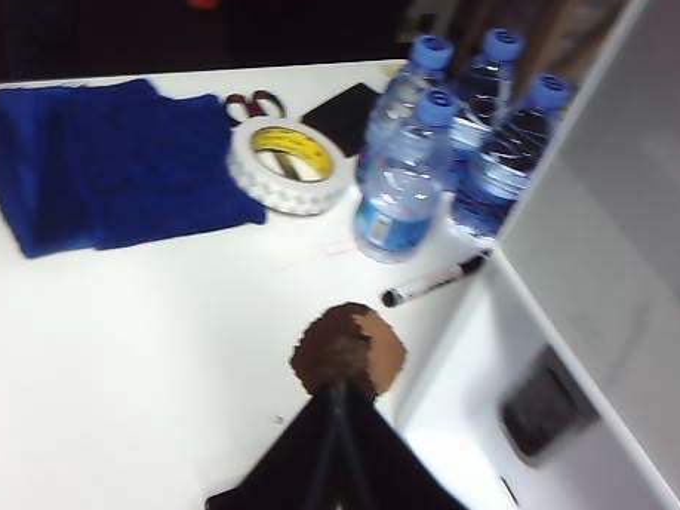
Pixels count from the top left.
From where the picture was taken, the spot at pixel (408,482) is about 7.5 cm away.
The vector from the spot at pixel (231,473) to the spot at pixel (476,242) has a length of 32.1 cm.
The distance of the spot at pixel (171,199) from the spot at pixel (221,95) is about 18.4 cm.
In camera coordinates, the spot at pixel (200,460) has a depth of 44.9 cm.
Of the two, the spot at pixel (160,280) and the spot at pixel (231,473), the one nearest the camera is the spot at pixel (231,473).
